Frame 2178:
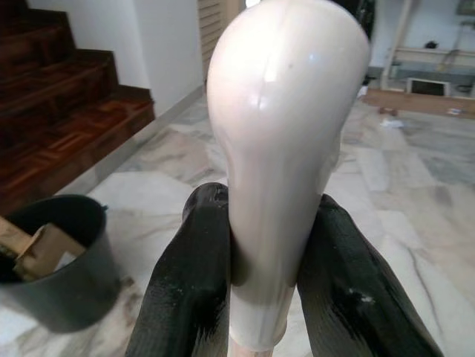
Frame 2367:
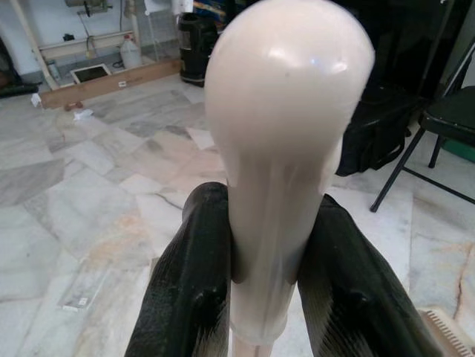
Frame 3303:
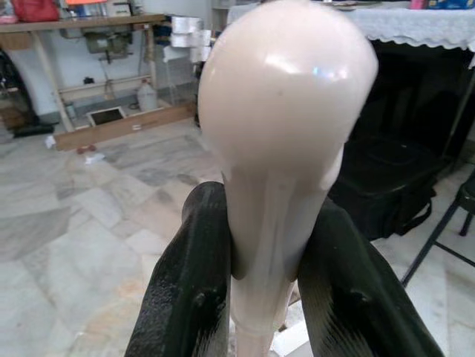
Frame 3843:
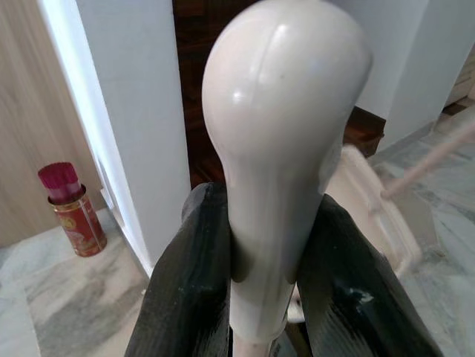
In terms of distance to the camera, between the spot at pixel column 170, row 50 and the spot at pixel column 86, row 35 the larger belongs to the spot at pixel column 170, row 50.
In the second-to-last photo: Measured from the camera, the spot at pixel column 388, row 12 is 121.0cm away.
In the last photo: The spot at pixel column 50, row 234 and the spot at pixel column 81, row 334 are 41.4cm apart.
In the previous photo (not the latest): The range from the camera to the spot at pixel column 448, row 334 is 86.7cm.
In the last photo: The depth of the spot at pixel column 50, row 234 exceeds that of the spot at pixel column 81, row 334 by 25.7cm.
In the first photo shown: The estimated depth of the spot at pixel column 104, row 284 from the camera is 82.1cm.
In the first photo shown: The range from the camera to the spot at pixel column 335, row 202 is 7.8cm.
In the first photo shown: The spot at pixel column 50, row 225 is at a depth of 80.4cm.
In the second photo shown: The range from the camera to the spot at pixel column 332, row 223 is 7.0cm.
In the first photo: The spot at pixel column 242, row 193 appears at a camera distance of 6.5cm.
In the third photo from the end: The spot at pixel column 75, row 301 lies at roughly 88.8cm from the camera.
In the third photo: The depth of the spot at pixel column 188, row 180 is 154.6cm.
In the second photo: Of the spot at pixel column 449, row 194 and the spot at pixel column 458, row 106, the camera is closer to the spot at pixel column 458, row 106.
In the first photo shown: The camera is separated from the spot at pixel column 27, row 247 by 74.2cm.
